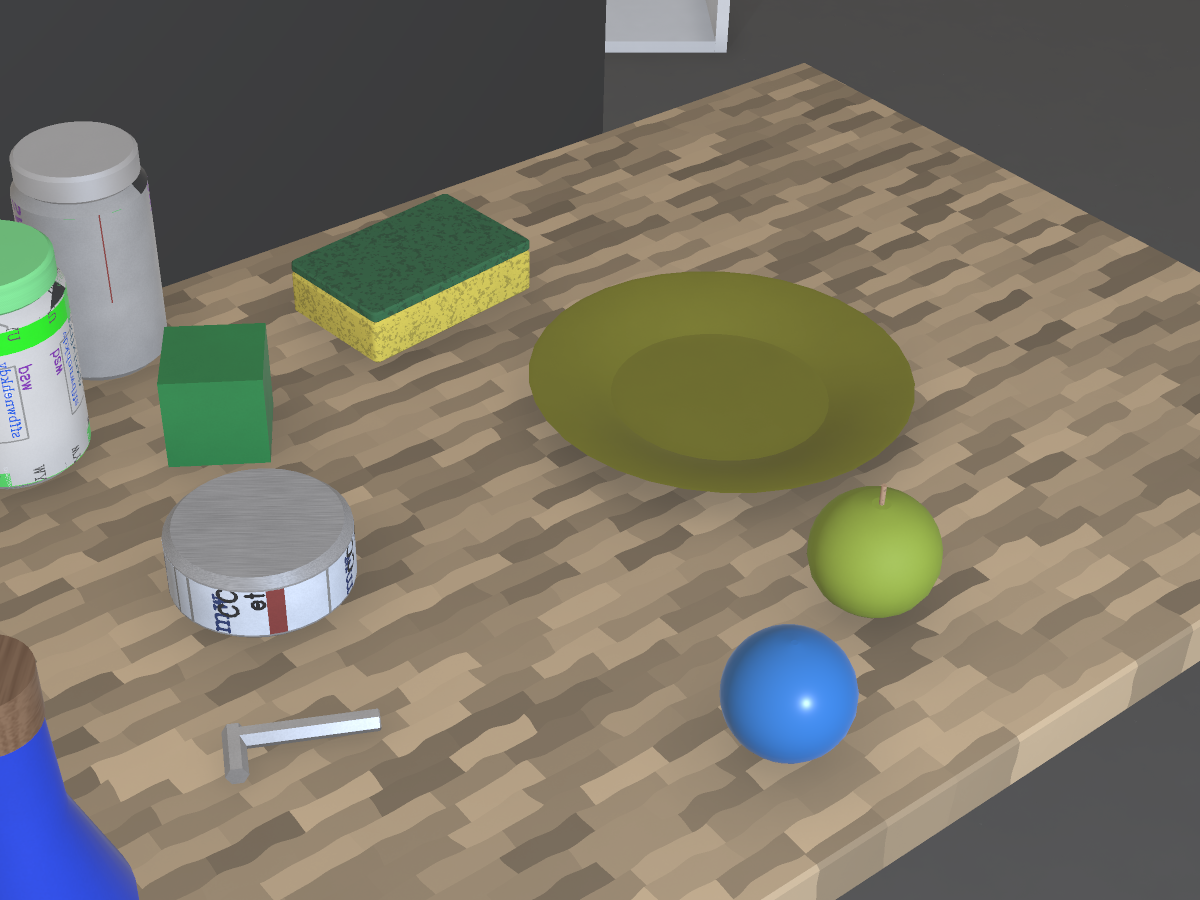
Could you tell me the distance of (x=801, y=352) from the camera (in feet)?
3.384

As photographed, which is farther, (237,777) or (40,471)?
(40,471)

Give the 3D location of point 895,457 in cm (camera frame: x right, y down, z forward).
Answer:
(14.8, 0.4, 96.8)

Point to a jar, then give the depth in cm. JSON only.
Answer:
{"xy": [96, 239], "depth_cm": 94.9}

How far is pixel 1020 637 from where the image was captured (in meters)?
0.864

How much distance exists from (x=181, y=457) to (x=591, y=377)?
0.213 metres

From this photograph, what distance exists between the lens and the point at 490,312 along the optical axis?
106.5cm

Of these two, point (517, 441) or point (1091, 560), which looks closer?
point (1091, 560)

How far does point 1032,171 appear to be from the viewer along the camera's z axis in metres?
2.508

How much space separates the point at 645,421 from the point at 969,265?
0.252 metres

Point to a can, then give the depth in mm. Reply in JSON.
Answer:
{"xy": [260, 552], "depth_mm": 844}

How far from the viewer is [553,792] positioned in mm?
783

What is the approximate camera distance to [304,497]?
87.5cm

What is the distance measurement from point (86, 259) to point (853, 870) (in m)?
0.477

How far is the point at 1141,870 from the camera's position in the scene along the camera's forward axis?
1.572m

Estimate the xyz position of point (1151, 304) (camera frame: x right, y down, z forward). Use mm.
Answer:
(311, -82, 1088)

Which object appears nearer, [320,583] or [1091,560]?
[320,583]

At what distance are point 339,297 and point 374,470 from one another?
0.117m

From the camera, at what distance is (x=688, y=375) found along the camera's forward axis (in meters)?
1.014
